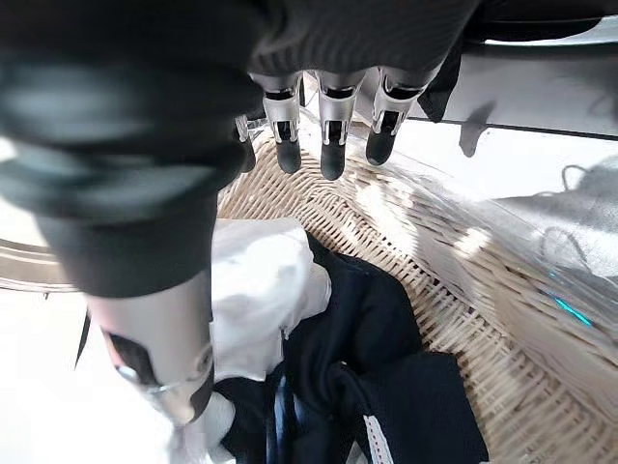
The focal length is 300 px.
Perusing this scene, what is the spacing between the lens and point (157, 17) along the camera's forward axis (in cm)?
4.1

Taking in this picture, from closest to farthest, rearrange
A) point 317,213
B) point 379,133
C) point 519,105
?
point 379,133 < point 317,213 < point 519,105

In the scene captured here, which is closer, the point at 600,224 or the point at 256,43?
the point at 256,43

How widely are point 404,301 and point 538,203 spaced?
34.7cm

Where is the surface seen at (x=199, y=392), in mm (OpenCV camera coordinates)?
(-27, 41, 86)

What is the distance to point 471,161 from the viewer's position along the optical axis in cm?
46.8

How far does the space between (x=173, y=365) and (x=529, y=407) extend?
0.605ft

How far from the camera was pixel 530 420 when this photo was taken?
0.522ft

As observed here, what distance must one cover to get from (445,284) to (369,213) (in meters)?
0.073

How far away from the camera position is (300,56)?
71mm

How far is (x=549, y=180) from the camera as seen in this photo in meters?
0.408

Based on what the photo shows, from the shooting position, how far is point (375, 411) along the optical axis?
161mm

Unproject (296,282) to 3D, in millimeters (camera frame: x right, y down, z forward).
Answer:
(1, 21, 175)

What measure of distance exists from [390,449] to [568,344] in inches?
3.71

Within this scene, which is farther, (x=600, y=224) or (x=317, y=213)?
(x=600, y=224)

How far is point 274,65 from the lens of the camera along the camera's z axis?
7.5cm

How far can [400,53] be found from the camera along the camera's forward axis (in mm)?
75

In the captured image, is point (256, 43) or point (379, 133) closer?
point (256, 43)

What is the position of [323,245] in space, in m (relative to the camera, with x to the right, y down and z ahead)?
(0.025, -0.001, 0.262)

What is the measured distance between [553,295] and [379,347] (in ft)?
0.306

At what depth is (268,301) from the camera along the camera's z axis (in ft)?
0.561

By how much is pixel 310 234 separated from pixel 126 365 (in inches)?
8.23

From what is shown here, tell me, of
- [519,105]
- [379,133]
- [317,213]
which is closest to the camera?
[379,133]
